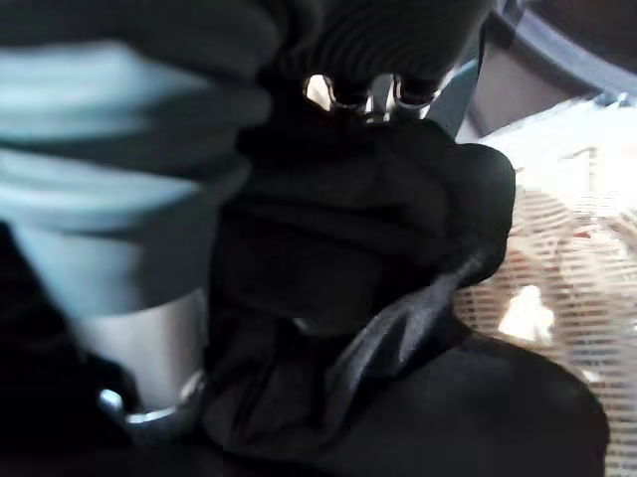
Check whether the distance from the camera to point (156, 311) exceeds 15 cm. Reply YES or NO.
NO.
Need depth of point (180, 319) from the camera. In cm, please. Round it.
I'd estimate 7 cm.
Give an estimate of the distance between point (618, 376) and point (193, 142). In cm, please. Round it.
About 25 cm.
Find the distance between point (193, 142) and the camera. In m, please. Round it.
0.05 m from the camera.
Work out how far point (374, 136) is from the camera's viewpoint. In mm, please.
It's about 105 mm away.
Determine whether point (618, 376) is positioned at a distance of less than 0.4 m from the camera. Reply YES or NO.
YES.
